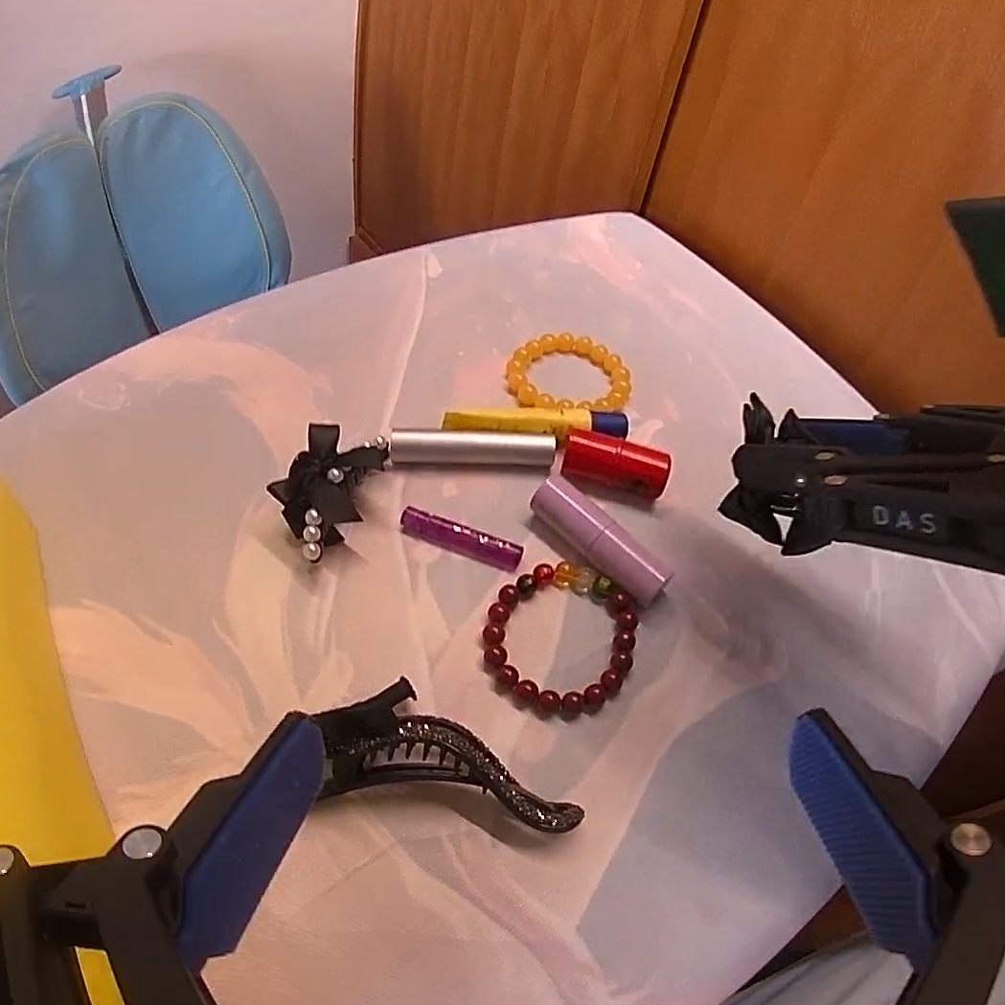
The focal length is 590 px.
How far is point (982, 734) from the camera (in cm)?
45.8
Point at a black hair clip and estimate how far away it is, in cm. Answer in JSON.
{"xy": [322, 476], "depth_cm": 25.2}
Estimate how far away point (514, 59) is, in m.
0.50
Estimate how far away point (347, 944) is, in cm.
17.6
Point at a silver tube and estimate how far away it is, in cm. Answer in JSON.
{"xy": [407, 445], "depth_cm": 28.5}
